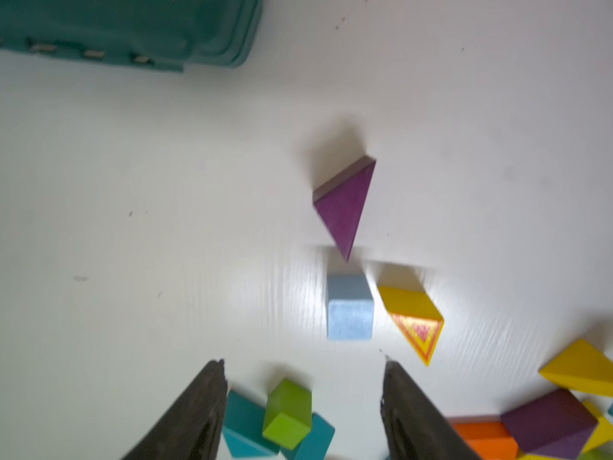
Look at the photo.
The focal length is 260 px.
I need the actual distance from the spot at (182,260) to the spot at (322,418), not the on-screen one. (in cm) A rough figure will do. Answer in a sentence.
Measured point to point, the spot at (182,260) and the spot at (322,418) are 19cm apart.
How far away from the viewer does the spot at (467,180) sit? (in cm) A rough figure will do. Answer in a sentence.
The picture puts the spot at (467,180) at a depth of 16cm.
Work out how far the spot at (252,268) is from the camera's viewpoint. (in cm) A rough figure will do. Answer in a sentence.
From the look of it, the spot at (252,268) is 19cm from the camera.
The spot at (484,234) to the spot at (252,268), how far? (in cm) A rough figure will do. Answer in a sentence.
The estimated distance from the spot at (252,268) to the spot at (484,234) is 16cm.
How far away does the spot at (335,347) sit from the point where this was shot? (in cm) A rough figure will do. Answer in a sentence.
In this image, the depth of the spot at (335,347) is roughly 21cm.
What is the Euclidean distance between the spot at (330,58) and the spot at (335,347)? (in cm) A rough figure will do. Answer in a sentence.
As the crow flies, the spot at (330,58) to the spot at (335,347) is 19cm.
